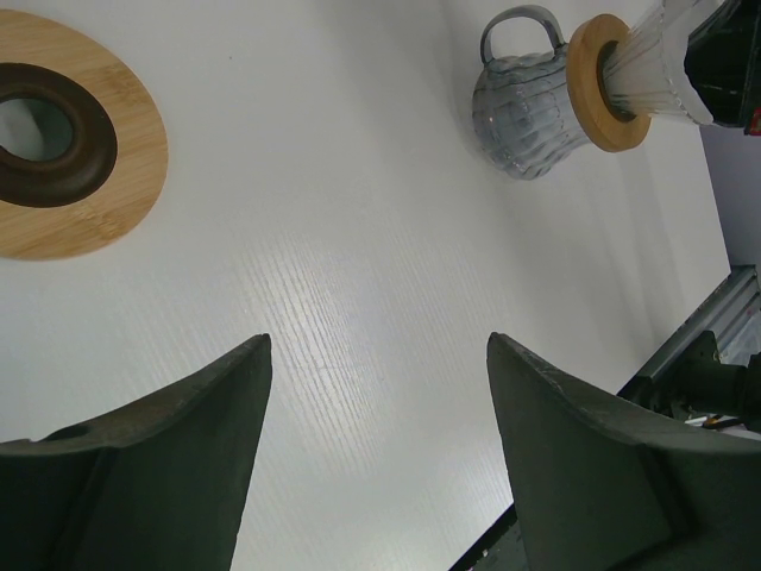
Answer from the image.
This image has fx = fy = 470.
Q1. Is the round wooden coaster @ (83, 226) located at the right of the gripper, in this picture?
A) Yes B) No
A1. B) No

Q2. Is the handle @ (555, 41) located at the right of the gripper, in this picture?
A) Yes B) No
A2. A) Yes

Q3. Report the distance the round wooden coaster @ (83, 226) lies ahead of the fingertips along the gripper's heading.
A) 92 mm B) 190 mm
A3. A) 92 mm

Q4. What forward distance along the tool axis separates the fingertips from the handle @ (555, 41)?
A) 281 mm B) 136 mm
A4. A) 281 mm

